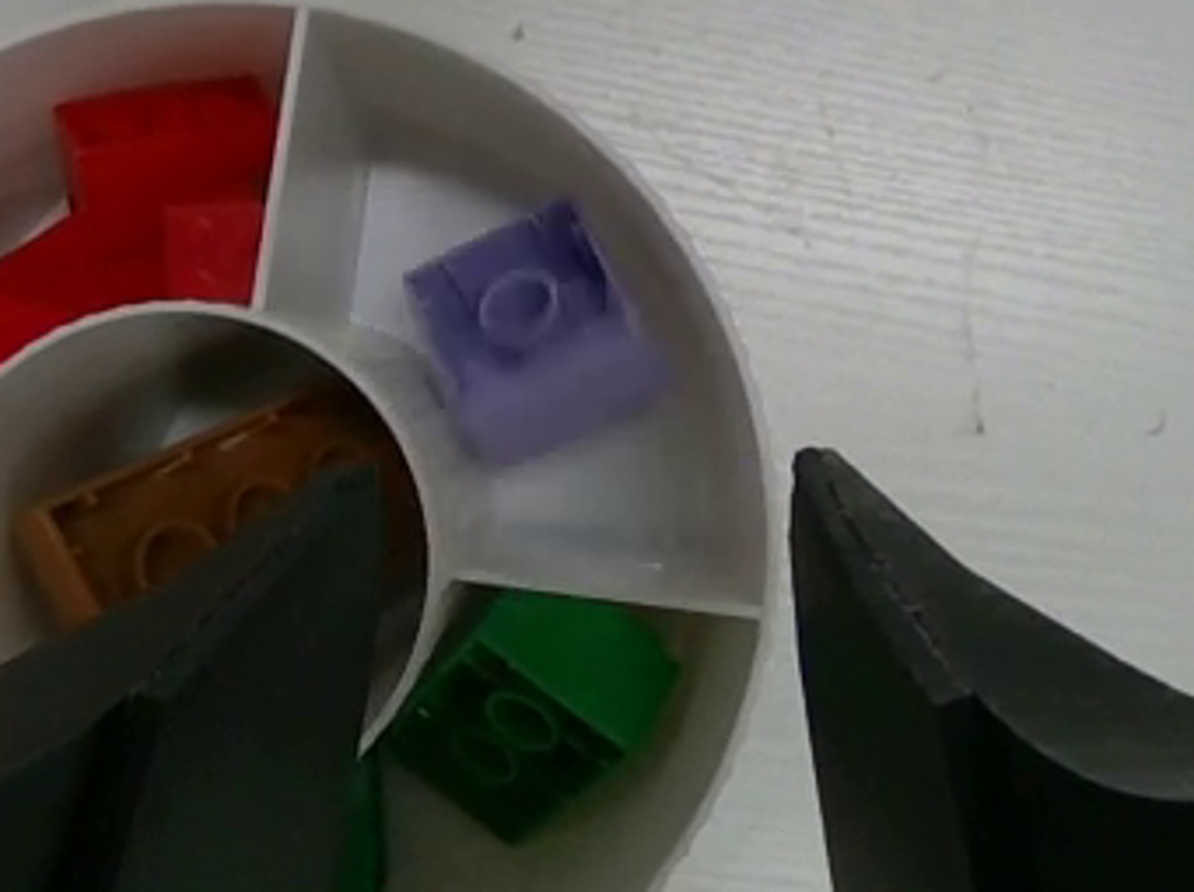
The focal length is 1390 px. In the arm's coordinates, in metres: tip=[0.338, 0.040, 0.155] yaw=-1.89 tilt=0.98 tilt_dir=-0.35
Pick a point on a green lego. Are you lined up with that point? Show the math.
Green lego: at (551, 690)
Where the gripper would land if lowered straight down: (584, 472)
Error right in the image ≈ -0.005 m
Error up in the image ≈ -0.033 m
Image right, in the arm's axes = (cos(yaw), sin(yaw)) = (cos(-1.89), sin(-1.89)) = (-0.314, -0.949)
Image up, in the arm's axes = (-sin(yaw), cos(yaw)) = (0.949, -0.314)
Move = error right × image right + error up × image up = -0.005 × (-0.314, -0.949) + (-0.033) × (0.949, -0.314) = (-0.030, 0.015) m
Target = tip + move = (0.338, 0.040) + (-0.030, 0.015) = (0.308, 0.055) m
Length of the move = √((-0.030)² + 0.015²) = 0.034 m
Lined up (within 0.02 m)? 0.034 ≥ 0.02, so no
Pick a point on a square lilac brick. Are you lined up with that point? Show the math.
Square lilac brick: at (544, 358)
Where the gripper would land if lowered straight down: (584, 472)
Error right in the image ≈ -0.007 m
Error up in the image ≈ 0.020 m
Image right, in the arm's axes = (cos(yaw), sin(yaw)) = (cos(-1.89), sin(-1.89)) = (-0.314, -0.949)
Image up, in the arm's axes = (-sin(yaw), cos(yaw)) = (0.949, -0.314)
Move = error right × image right + error up × image up = -0.007 × (-0.314, -0.949) + 0.020 × (0.949, -0.314) = (0.021, 0.000) m
Target = tip + move = (0.338, 0.040) + (0.021, 0.000) = (0.359, 0.040) m
Length of the move = √(0.021² + 0.000²) = 0.021 m
Lined up (within 0.02 m)? 0.021 ≥ 0.02, so no
